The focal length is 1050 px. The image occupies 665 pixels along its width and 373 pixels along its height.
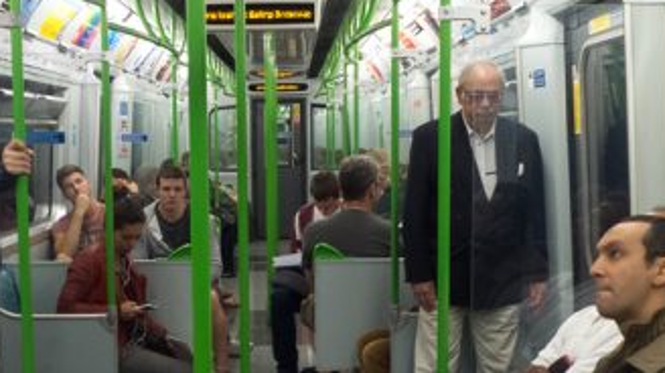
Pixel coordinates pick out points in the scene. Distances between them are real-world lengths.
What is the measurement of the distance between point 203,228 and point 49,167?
182 inches

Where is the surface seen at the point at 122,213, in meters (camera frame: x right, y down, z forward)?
(-1.07, 0.14, 5.29)

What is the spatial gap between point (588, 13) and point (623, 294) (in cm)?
204

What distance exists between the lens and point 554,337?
3.71 meters

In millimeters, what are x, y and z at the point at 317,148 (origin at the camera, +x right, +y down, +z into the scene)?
(-246, -578, 16345)

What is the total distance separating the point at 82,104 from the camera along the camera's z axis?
22.8 feet

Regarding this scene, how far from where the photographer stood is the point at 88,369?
4.84 m

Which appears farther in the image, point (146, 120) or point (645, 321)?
point (146, 120)

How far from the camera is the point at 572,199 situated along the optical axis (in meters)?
4.12

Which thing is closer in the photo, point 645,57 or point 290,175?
point 645,57

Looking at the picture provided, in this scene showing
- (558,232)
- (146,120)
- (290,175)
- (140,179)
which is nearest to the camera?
(558,232)

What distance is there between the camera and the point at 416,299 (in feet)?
16.0

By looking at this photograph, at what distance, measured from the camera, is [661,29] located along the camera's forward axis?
4342 millimetres

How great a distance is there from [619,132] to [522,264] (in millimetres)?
755

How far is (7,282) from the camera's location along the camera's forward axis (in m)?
4.54

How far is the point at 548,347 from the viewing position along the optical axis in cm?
367

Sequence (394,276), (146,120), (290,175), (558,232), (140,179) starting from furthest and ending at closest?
(290,175) → (146,120) → (140,179) → (394,276) → (558,232)

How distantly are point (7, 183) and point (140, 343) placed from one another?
75.7 inches

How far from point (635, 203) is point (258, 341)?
16.2 feet

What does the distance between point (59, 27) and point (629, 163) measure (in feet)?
18.7

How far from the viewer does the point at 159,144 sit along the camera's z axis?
1140cm

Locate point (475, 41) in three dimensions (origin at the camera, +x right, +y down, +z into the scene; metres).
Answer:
(0.55, -0.56, 4.13)

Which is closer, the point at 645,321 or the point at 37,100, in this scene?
the point at 645,321
